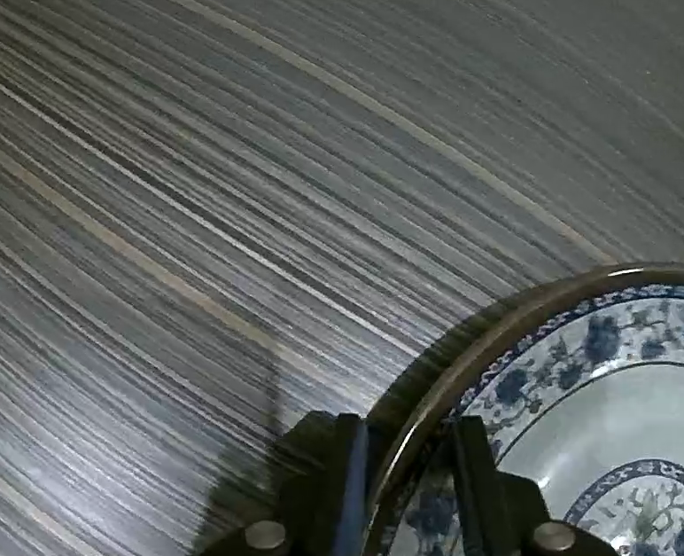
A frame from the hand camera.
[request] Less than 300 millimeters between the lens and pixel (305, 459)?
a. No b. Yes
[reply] b
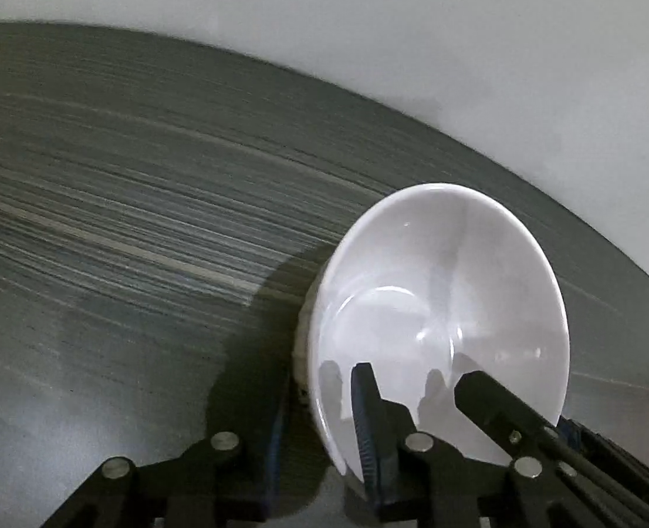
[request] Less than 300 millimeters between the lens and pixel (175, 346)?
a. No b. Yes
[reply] b
